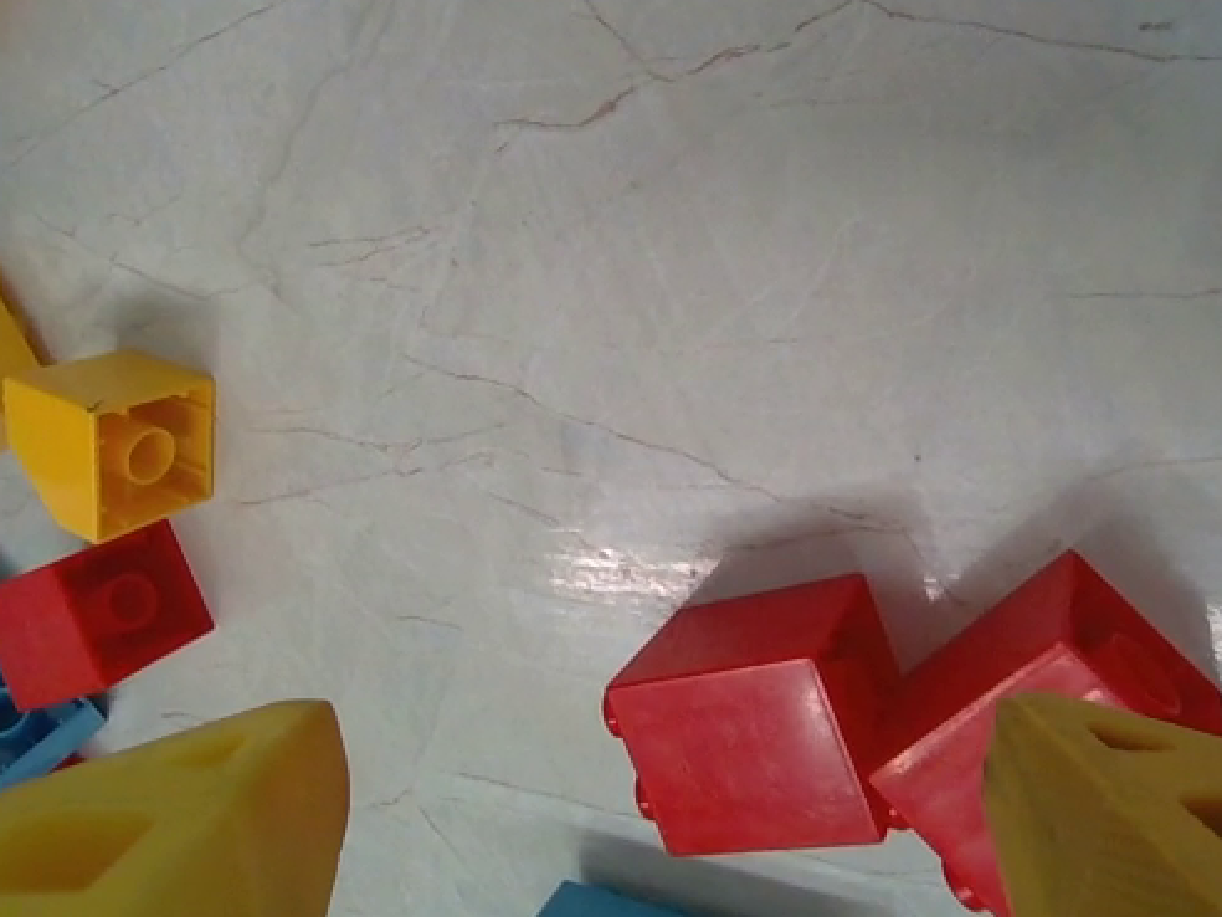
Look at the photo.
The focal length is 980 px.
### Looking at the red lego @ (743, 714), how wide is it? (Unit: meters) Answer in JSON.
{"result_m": 0.04}

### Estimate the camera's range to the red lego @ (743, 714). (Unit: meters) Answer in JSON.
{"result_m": 0.15}

